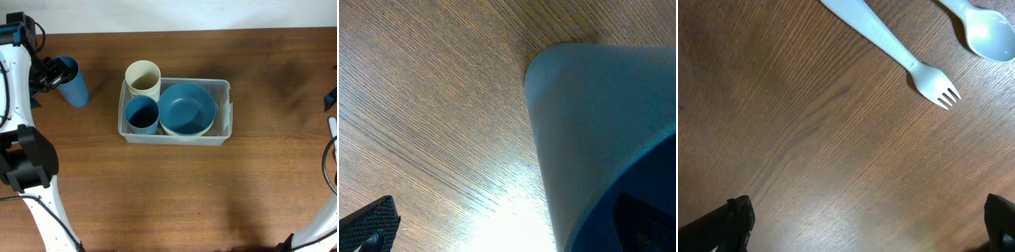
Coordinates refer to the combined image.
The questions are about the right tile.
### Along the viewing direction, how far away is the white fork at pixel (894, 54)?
0.194 metres

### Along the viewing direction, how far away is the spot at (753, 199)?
0.283 metres

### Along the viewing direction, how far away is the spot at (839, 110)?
0.223 metres

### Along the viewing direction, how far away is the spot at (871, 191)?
0.276 metres

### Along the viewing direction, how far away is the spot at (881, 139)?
0.239 metres

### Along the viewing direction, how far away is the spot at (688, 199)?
0.282 metres

